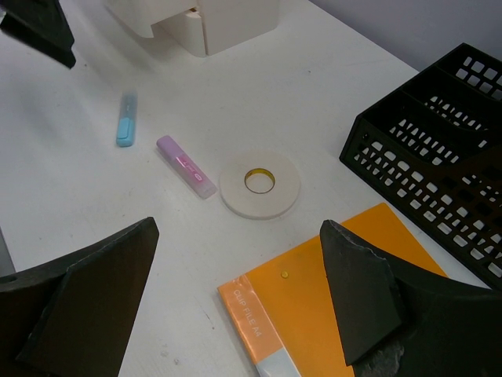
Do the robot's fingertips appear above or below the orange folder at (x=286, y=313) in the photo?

above

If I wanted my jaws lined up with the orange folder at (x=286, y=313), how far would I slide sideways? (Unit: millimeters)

44 millimeters to the right

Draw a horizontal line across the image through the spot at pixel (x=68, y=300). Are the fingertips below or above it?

above

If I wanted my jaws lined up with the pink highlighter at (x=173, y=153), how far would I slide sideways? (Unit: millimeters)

104 millimeters to the left

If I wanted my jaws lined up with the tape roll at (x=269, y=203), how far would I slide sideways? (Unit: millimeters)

29 millimeters to the right

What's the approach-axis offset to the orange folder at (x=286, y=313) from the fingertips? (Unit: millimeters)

25 millimeters

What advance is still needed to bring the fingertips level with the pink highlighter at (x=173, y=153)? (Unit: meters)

0.23 meters

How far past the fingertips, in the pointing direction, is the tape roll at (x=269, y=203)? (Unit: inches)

6 inches

